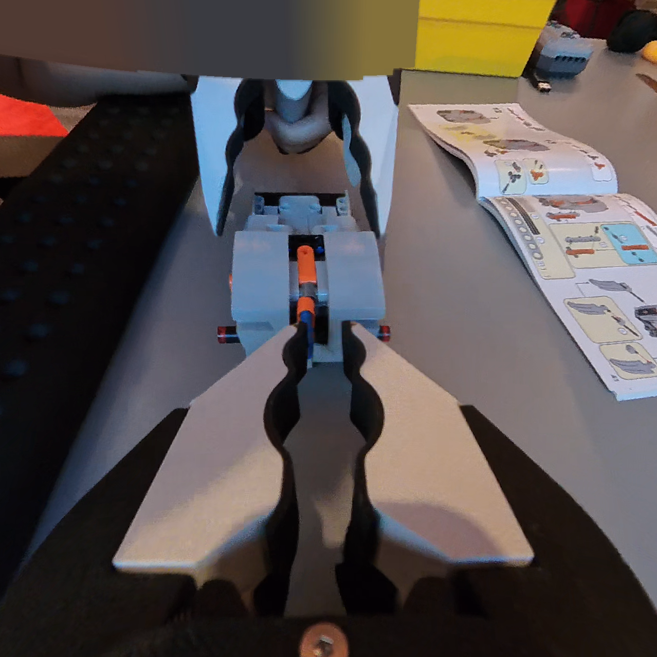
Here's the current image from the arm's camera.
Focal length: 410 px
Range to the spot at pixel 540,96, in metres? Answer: About 0.495 meters.
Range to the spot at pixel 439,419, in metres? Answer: About 0.090 meters.
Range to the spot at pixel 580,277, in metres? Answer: About 0.269 meters.
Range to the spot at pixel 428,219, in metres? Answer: About 0.311 meters.
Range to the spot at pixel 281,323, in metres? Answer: About 0.173 meters.
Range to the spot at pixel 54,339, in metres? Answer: About 0.187 meters.
